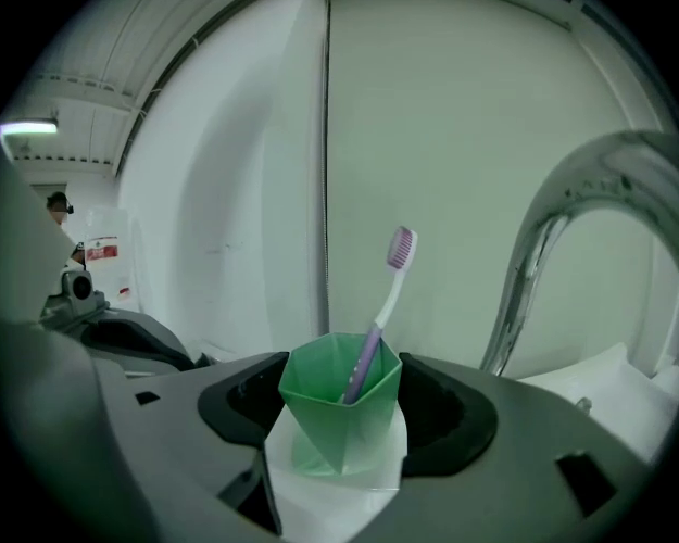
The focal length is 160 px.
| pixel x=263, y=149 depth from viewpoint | 19.2 cm |
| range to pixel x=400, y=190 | 28.2 cm |
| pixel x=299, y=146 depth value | 26.6 cm |
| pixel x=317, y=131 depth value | 31.5 cm |
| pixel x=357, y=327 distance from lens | 33.5 cm |
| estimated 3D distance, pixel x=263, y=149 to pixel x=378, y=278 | 29.0 cm |
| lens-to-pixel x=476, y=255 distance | 25.1 cm |
